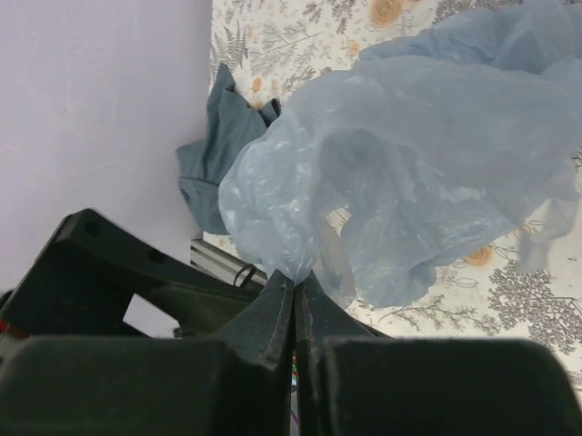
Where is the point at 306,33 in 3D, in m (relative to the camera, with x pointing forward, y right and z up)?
(0.487, 0.020, 0.229)

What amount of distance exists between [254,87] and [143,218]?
12.31 inches

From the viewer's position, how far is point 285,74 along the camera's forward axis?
1.717ft

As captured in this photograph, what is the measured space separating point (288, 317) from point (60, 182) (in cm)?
63.9

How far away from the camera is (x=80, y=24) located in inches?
23.29

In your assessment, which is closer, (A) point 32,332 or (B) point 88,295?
(A) point 32,332

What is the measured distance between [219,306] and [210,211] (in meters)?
0.452

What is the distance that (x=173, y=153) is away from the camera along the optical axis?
71.8 centimetres

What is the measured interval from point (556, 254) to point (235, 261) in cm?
46.5

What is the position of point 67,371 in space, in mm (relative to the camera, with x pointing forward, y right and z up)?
(32, -18, -13)

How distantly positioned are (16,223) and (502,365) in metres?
0.704

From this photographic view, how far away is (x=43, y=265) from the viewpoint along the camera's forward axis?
179 millimetres

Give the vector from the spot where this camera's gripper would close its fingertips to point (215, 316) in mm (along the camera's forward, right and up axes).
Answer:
(59, -41, -32)

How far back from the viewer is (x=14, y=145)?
1.870 feet

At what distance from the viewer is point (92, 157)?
0.637 metres

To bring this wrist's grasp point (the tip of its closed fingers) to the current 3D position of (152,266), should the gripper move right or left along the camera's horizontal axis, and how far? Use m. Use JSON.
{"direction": "left", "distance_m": 0.070}

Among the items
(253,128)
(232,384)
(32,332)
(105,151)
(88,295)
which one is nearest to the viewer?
(232,384)

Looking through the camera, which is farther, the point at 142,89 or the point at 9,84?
the point at 142,89

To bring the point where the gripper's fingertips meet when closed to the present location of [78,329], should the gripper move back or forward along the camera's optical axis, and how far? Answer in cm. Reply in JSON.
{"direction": "forward", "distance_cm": 3.4}

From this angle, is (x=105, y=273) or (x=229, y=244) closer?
(x=105, y=273)

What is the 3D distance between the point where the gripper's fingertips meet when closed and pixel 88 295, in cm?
11.0

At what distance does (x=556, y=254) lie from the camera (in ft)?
0.948

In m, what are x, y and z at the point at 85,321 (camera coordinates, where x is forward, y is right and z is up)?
(0.187, -0.097, -0.049)

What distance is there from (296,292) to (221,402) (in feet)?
0.263

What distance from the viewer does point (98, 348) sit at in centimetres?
3.4

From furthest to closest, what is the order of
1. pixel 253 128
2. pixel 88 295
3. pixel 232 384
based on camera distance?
1. pixel 253 128
2. pixel 88 295
3. pixel 232 384

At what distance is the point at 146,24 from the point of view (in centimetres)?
64.7
